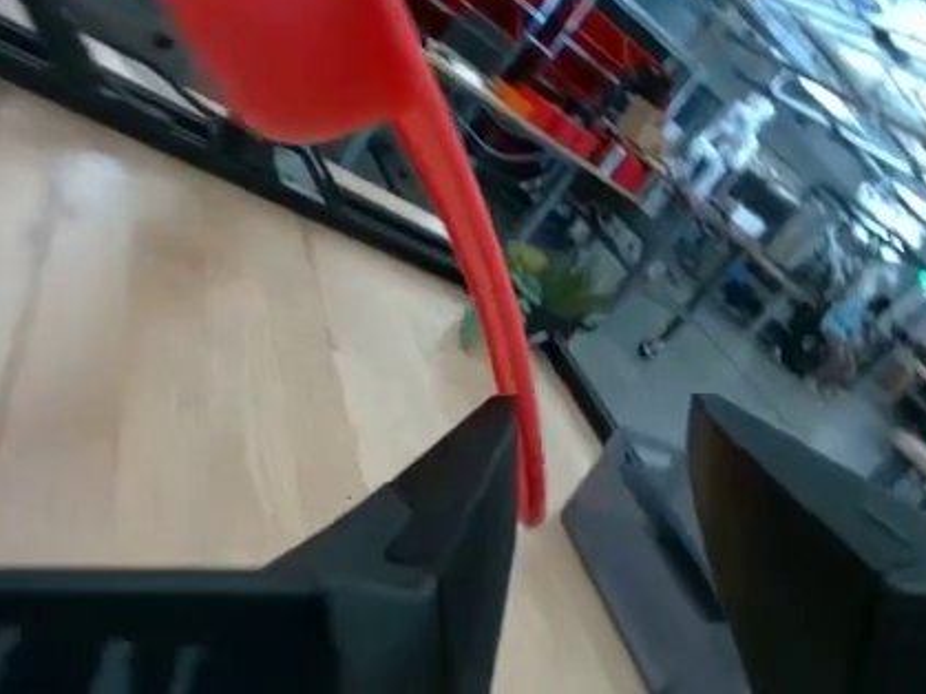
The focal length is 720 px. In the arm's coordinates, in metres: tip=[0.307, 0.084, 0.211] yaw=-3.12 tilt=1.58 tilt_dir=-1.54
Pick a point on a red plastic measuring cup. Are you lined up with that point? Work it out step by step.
Red plastic measuring cup: at (279, 7)
Going straight down, the gripper lands: below the picture
Offset right in the picture ≈ -0.073 m
Offset up in the picture ≈ 0.017 m
Picture right, in the arm's axes = (cos(yaw), sin(yaw)) = (cos(-3.12), sin(-3.12)) = (-1.000, -0.022)
Picture up, in the arm's axes = (-sin(yaw), cos(yaw)) = (0.022, -1.000)
Move = offset right × picture right + offset up × picture up = -0.073 × (-1.000, -0.022) + 0.017 × (0.022, -1.000) = (0.073, -0.015) m
Target = tip + move = (0.307, 0.084) + (0.073, -0.015) = (0.380, 0.069) m
Length of the move = √(0.073² + (-0.015)²) = 0.075 m
Lined up (within 0.02 m)? 0.075 ≥ 0.02, so no
